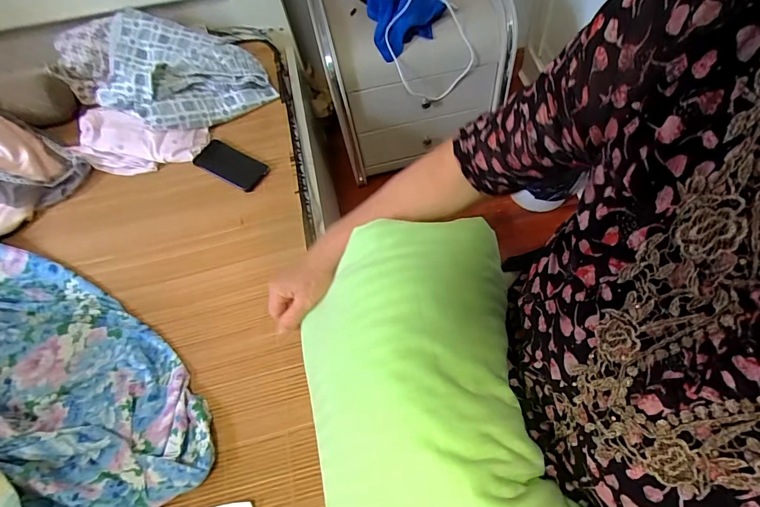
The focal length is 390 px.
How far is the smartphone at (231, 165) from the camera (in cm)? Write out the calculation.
Opposite edges: (201, 150), (262, 181)
Actual size across the line of sight ~ 14.6 cm
Size in the image = sqrt((262 - 201)**2 + (181 - 150)**2) = 68 px
Depth = focal length * actual size / size in the image = 390 * 14.6 / 68 = 83.7 cm
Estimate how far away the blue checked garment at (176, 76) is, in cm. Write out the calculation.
Opposite edges: (108, 44), (278, 97)
Actual size across the line of sight ~ 40.0 cm
Size in the image = sqrt((278 - 108)**2 + (97 - 44)**2) = 178 px
Depth = focal length * actual size / size in the image = 390 * 40.0 / 178 = 87.6 cm
